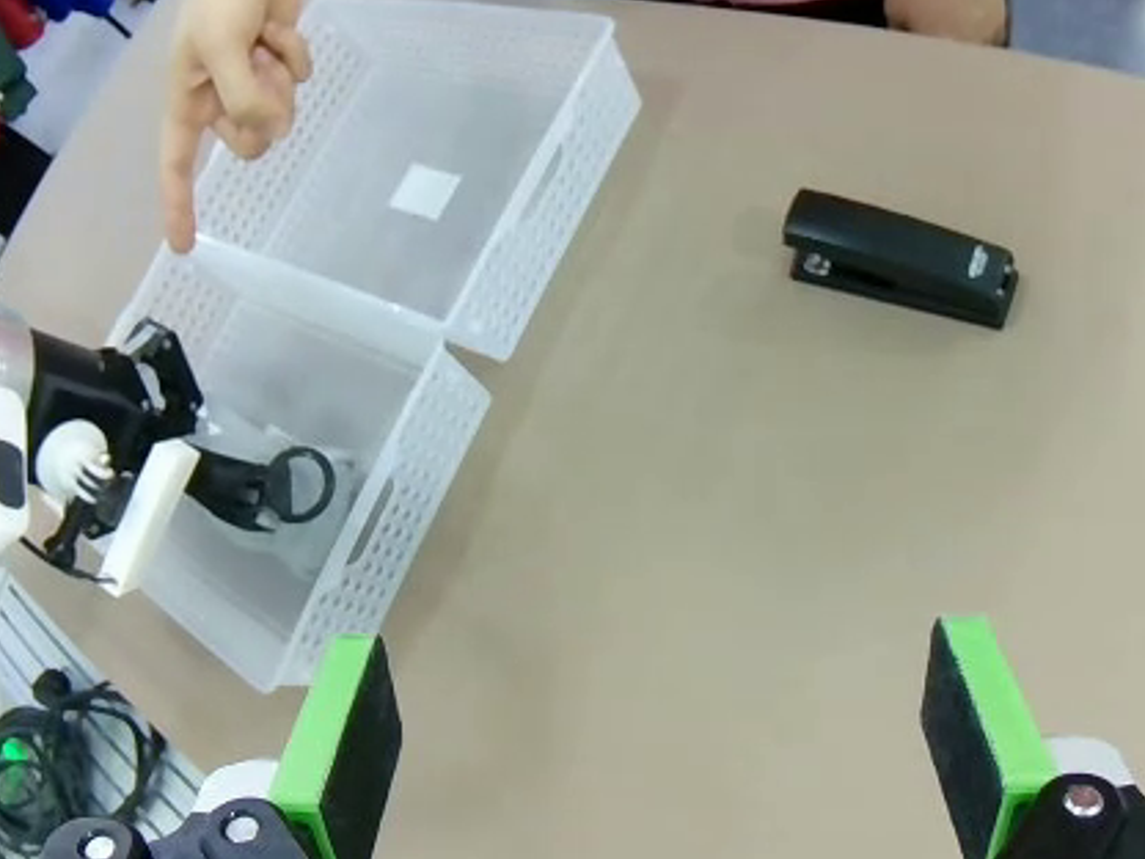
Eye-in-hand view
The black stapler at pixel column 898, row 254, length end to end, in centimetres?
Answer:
11.7 centimetres.
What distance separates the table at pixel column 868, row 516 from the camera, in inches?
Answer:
18.6 inches.
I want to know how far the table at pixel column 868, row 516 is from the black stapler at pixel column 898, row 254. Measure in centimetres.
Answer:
12.7 centimetres.
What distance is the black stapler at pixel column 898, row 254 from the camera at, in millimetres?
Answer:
467 millimetres.
